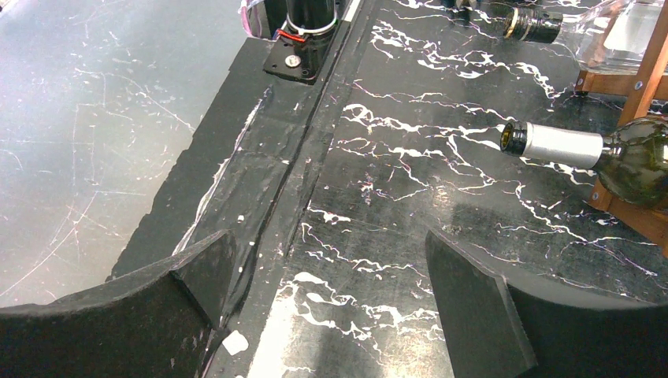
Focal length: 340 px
(1) Say whether the bottle at (625,155) is less than 14 cm from the pincer tips. Write 1 for yes and 0 for no.
Solution: 0
